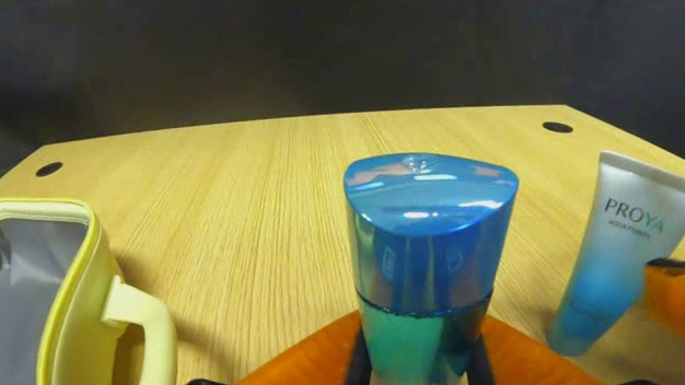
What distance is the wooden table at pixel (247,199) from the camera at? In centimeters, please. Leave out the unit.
36.9
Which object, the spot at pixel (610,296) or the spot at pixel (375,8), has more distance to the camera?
spot at pixel (375,8)
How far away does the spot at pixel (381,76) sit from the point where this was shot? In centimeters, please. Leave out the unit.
55.8
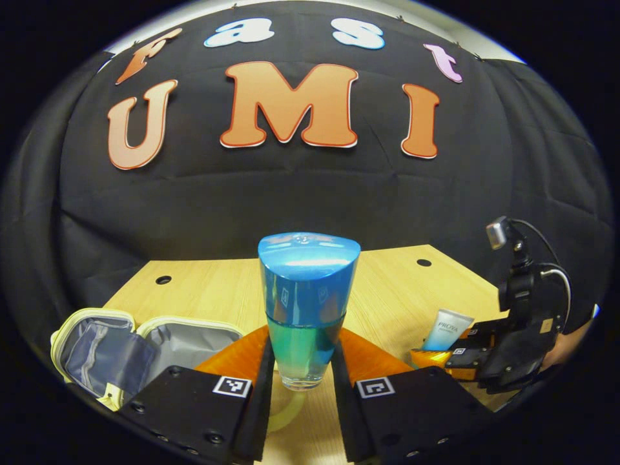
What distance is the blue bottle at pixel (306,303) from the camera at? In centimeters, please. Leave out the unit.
7.9
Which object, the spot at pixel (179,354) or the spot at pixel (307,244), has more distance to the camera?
spot at pixel (179,354)
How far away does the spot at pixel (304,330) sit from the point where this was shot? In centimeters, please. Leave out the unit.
8.7
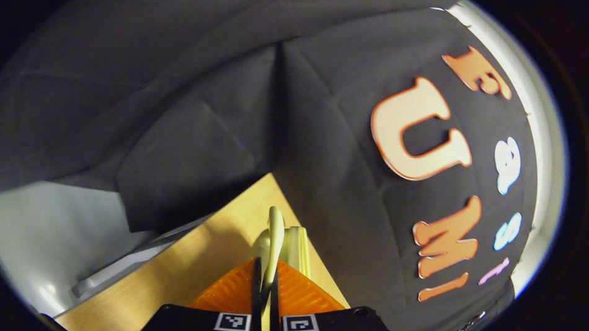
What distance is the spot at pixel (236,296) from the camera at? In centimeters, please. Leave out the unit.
8.3
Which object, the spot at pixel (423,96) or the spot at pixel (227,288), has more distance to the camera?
spot at pixel (423,96)
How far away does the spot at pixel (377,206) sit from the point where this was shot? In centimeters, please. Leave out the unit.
69.5
